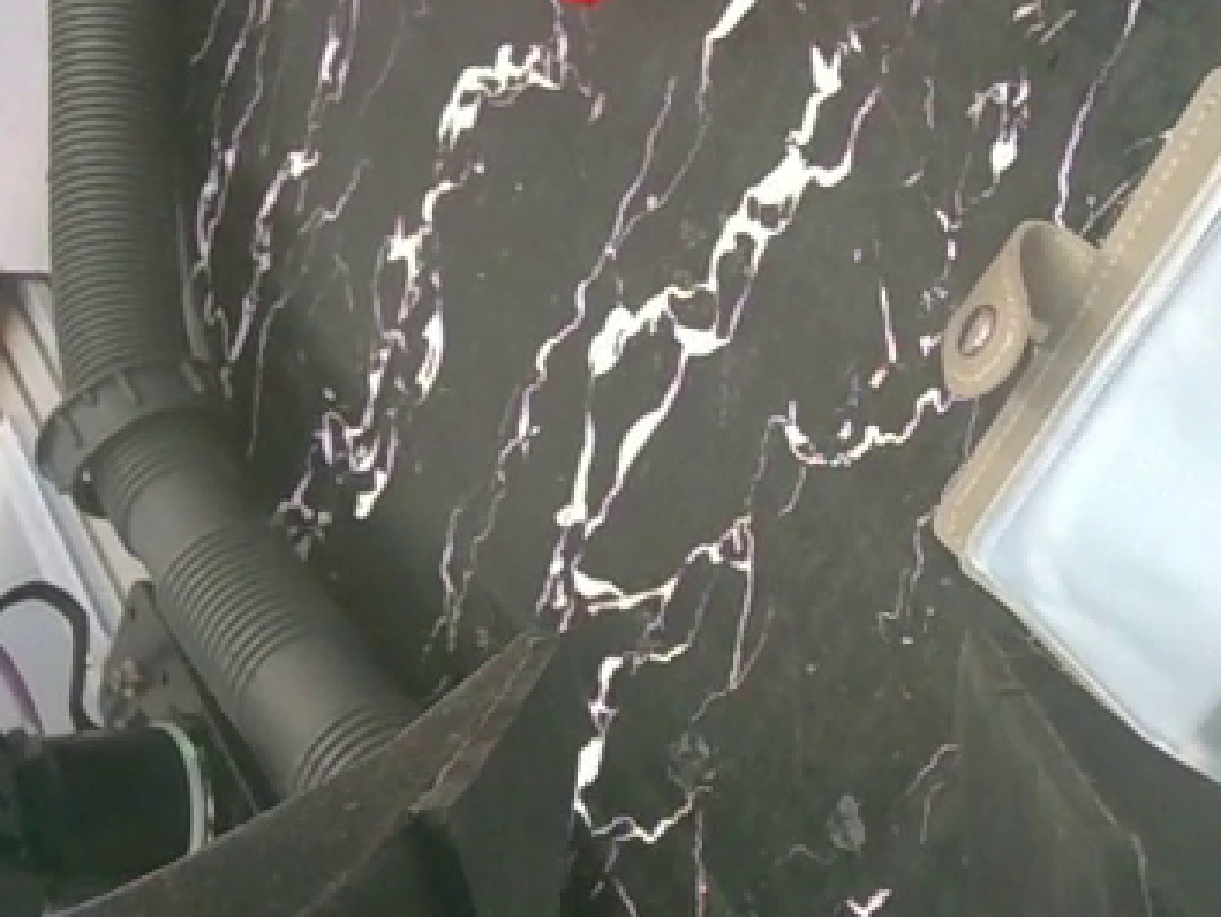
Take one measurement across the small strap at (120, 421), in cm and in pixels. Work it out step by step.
Actual span ≈ 6.0 cm
Edges: (54, 482), (187, 361)
Span in the image = √((187 − 54)² + (482 − 361)²) = 180 px
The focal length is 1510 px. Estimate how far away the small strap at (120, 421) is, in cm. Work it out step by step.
Distance from the camera = focal length × actual span ÷ span in the image = 1510 × 6.0 ÷ 180 = 50.3 cm
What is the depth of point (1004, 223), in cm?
30.5
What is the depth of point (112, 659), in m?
0.59
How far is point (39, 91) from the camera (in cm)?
68.6
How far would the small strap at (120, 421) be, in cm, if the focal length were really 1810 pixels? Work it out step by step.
Distance from the camera = focal length × actual span ÷ span in the image = 1810 × 6.0 ÷ 180 = 60.3 cm
